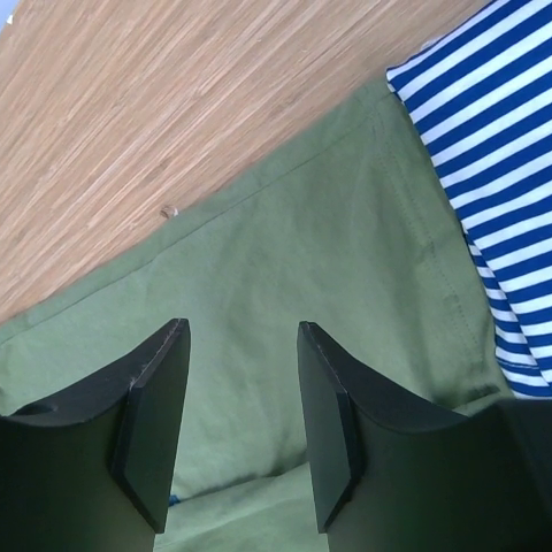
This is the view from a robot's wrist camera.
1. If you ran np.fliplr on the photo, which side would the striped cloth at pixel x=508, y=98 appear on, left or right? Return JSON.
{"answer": "left"}
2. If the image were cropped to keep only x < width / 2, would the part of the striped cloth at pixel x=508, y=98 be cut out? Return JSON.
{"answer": "yes"}
